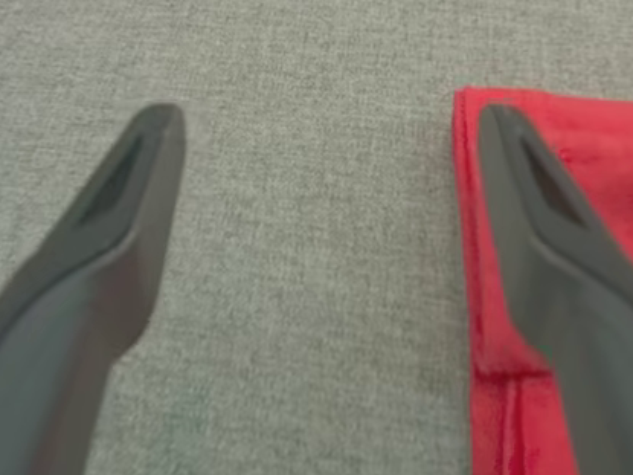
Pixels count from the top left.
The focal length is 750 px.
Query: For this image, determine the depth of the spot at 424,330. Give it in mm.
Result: 151 millimeters
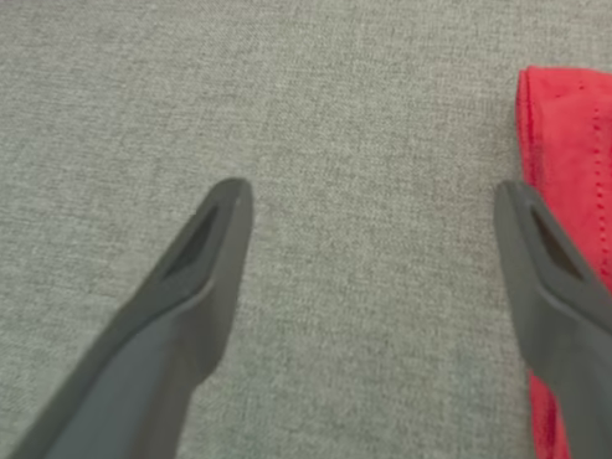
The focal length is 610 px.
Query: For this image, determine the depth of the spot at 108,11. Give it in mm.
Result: 200 millimeters
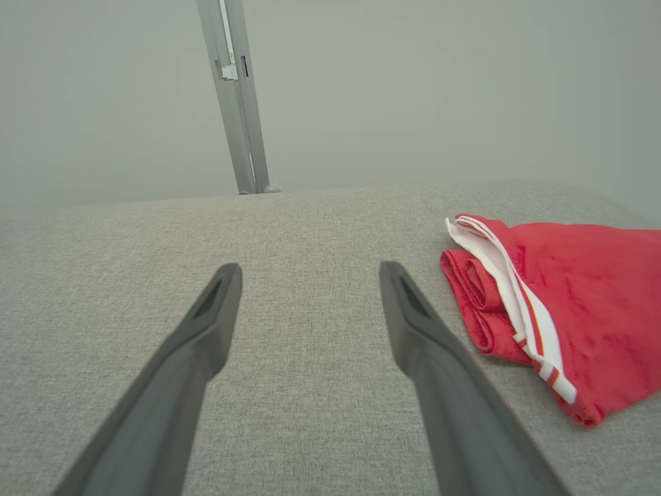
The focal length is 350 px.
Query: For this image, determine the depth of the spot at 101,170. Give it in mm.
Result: 655 millimeters
